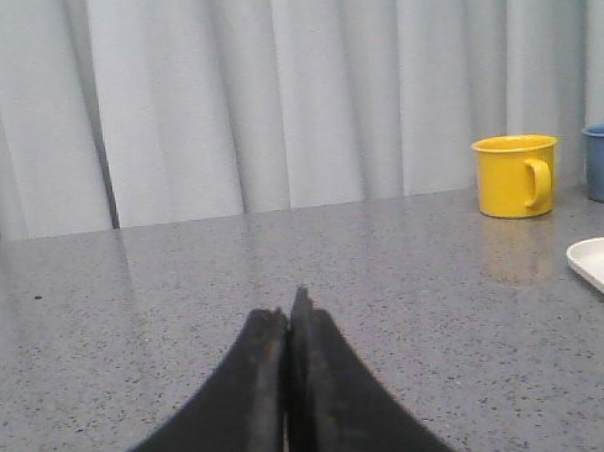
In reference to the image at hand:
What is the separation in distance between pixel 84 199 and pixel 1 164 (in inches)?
4.10

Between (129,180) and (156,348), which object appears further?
(129,180)

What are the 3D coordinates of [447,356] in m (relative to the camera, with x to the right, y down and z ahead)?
(0.082, 0.073, 0.345)

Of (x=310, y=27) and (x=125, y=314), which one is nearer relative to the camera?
(x=125, y=314)

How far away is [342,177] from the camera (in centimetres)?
70.7

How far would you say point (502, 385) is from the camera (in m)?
0.311

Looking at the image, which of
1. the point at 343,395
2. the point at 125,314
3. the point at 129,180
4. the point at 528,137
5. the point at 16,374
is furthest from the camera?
the point at 129,180

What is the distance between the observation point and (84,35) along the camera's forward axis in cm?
66.8

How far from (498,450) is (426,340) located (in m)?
0.104

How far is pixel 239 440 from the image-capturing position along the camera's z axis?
6.9cm

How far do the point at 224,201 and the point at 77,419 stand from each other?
1.339 ft

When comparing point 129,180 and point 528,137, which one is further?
point 129,180

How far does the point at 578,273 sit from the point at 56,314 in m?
0.390

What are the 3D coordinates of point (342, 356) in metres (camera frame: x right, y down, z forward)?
(0.006, 0.020, 0.094)

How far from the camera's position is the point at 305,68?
66.9 centimetres

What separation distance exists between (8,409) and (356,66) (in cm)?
49.6

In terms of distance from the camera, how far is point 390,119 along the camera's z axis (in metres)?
0.698

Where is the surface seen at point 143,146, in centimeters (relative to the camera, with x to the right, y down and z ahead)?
(-18.1, -9.1, 69.0)

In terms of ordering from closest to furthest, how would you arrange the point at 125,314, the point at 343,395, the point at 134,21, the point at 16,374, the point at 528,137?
the point at 343,395 < the point at 16,374 < the point at 125,314 < the point at 528,137 < the point at 134,21

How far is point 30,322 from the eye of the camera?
0.470 m

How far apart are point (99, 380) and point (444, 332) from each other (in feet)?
0.687

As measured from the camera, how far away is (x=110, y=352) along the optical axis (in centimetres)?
40.2

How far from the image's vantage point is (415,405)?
0.303 m
